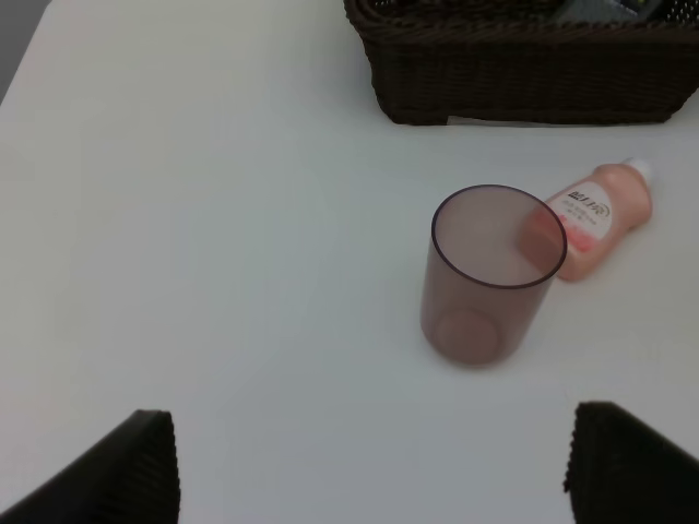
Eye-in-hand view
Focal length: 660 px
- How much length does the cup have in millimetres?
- approximately 107 mm
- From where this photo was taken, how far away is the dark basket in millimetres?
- approximately 469 mm
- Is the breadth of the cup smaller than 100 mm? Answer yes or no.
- yes
